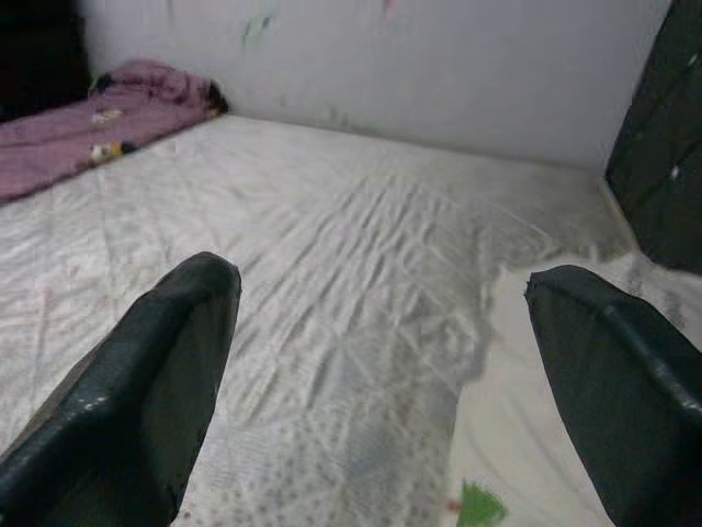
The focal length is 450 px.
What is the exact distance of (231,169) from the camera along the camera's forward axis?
1.17m

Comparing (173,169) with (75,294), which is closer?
(75,294)

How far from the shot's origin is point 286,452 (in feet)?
1.64

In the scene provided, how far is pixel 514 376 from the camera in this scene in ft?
1.46

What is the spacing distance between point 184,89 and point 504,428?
1473mm

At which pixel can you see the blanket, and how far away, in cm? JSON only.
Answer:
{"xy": [99, 125], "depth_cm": 132.0}

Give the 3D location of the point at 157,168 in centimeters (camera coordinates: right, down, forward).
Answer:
(-50.2, -22.9, 115.0)

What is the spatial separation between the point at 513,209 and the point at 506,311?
1.800ft

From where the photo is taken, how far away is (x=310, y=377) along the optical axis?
59.6cm

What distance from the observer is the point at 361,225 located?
95.4cm

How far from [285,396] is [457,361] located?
25.0 centimetres

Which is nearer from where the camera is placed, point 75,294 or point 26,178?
point 75,294

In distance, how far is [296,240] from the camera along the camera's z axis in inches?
34.68

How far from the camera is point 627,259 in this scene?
0.62 m

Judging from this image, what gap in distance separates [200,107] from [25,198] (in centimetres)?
65.5

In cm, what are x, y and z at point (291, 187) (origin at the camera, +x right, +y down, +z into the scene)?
(-14.9, -17.1, 109.3)

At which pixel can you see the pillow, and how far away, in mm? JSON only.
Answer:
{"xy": [510, 401], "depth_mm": 418}

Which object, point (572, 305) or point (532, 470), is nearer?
point (572, 305)

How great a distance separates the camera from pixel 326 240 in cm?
88.8
